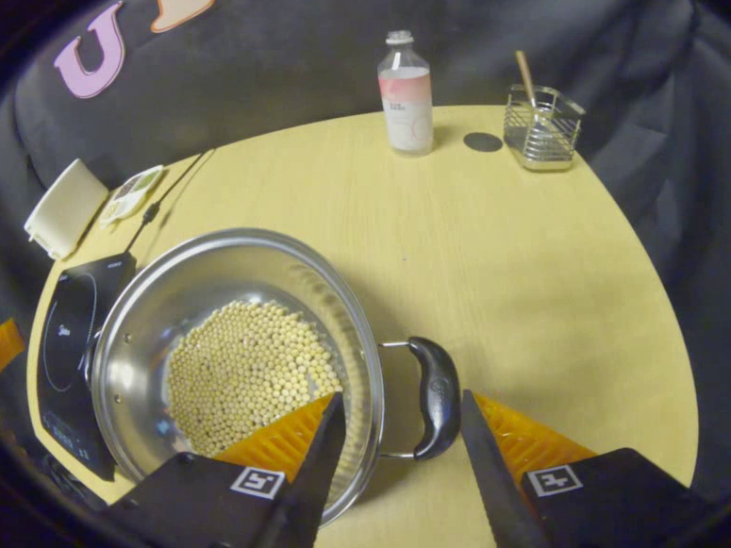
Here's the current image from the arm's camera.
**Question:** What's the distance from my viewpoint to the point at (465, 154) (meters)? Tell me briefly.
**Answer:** 0.376 meters, roughly.

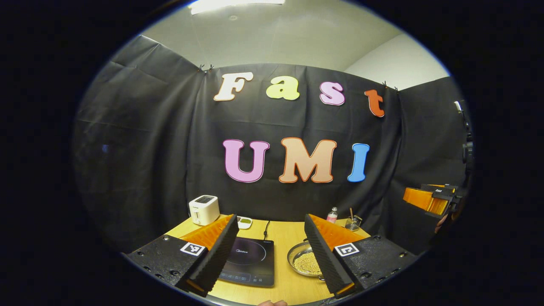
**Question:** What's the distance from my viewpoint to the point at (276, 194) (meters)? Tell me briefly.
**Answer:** 0.821 meters, roughly.

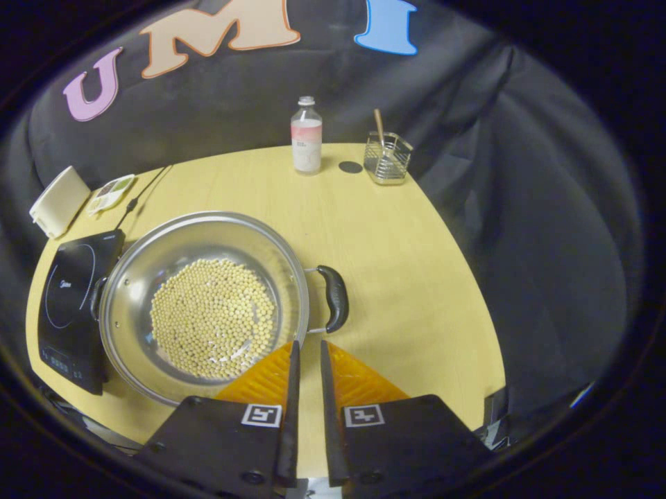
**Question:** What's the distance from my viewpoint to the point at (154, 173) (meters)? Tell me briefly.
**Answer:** 0.469 meters, roughly.

